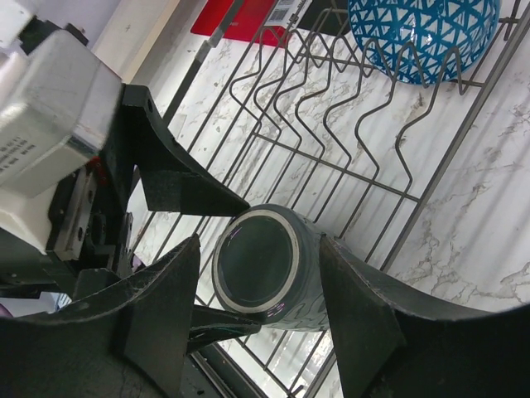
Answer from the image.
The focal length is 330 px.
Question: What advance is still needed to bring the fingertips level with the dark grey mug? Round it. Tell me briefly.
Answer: Still 2 cm.

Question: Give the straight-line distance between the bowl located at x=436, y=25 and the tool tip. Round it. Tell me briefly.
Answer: Looks like 27 cm.

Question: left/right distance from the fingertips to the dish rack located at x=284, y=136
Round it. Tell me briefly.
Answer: 3 cm to the right.

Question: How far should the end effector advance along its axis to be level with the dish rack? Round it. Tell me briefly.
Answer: Something like 23 cm.

